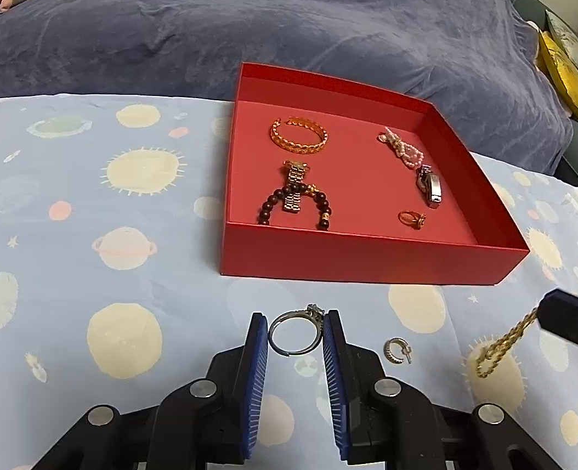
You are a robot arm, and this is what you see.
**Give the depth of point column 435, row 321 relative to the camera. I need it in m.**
0.227 m.

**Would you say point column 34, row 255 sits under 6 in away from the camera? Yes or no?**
No.

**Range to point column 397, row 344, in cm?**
20.8 cm.

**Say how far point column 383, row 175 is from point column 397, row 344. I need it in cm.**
18.2 cm.

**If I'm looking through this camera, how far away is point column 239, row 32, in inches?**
26.7 in.

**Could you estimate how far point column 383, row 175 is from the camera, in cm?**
33.1 cm.

